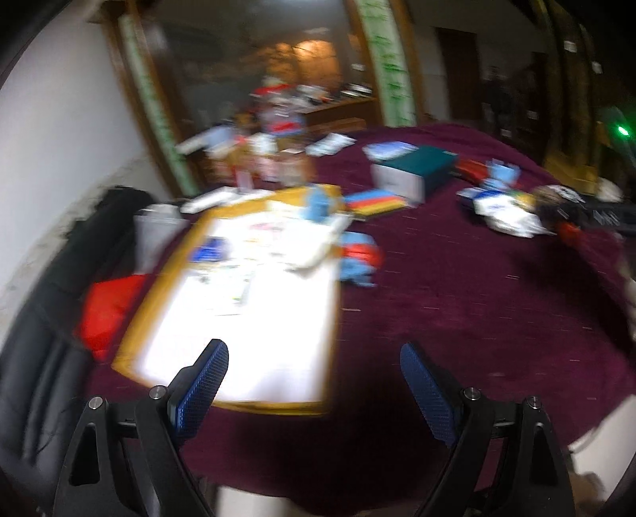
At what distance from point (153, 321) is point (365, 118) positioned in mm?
1338

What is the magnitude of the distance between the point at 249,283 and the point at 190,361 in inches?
4.57

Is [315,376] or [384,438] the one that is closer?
[384,438]

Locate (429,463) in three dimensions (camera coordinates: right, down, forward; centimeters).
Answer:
(7.9, 12.9, 11.6)

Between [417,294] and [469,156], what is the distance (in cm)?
46.7

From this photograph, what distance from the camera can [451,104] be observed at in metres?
3.168

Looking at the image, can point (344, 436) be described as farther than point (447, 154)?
No

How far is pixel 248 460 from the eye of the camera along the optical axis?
5.66 inches

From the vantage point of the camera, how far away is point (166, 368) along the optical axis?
22.3 centimetres

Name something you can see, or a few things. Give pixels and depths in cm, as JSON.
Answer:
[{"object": "gold-rimmed tray", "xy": [131, 350], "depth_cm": 21.4}]

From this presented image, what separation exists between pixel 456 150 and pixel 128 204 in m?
1.562

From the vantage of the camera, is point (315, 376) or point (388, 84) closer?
point (315, 376)

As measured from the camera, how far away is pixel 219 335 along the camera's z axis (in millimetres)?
243

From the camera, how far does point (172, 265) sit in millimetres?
303

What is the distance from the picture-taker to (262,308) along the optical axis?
0.259 m

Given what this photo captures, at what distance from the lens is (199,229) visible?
36.9cm

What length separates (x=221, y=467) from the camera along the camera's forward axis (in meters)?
0.139

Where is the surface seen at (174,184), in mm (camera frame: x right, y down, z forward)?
(-1019, -655, 1484)
